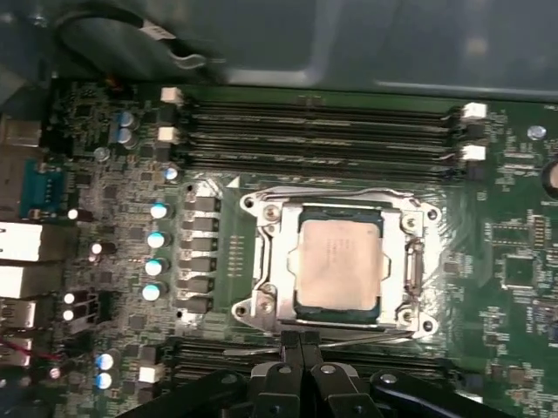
(1) How far from the camera would you say the spot at pixel 175,34 is (cm)? Round it.
Solution: 15 cm.
(2) What is the distance between the camera and the silvery cpu cover at 273,266 (cm)? Round it.
Solution: It's roughly 17 cm from the lens.
(3) What depth would a depth sensor at the camera report for the spot at pixel 548,120 (cm)? Round it.
Solution: The camera is 18 cm from the spot at pixel 548,120.
(4) Which one is more in the foreground, the spot at pixel 518,401 or the spot at pixel 344,15?
Solution: The spot at pixel 344,15 is the nearer one.
(5) Could you estimate how far the spot at pixel 55,17 is from the camera (cm)? Round it.
Solution: Its depth is about 13 cm.
(6) Distance of the silvery cpu cover at 273,266 relative to the green motherboard at 515,225 (cm)? Round it.
Solution: 13 cm or so.
(7) Report the depth value at the spot at pixel 327,197. I need it in cm. Round it.
Solution: That's 18 cm.
